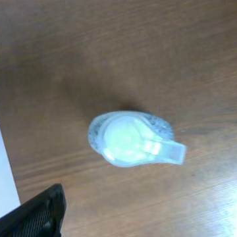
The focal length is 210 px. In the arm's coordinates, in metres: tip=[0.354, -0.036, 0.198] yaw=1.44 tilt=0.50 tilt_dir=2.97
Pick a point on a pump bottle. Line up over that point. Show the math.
Pump bottle: pixel (130, 137)
Spot straight below the gripper: (145, 164)
Offset right in the image ≈ -0.013 m
Offset up in the image ≈ 0.023 m
Image right, in the arm's axes = (cos(yaw), sin(yaw)) = (cos(1.44), sin(1.44)) = (0.130, 0.991)
Image up, in the arm's axes = (-sin(yaw), cos(yaw)) = (-0.991, 0.130)
Move = offset right × image right + offset up × image up = -0.013 × (0.130, 0.991) + 0.023 × (-0.991, 0.130) = (-0.024, -0.010) m
Goal = tip + move = (0.354, -0.036) + (-0.024, -0.010) = (0.330, -0.046) m
Length of the move = √((-0.024)² + (-0.010)²) = 0.026 m
Already lined up (within 0.02 m)? 0.026 ≥ 0.02, so no
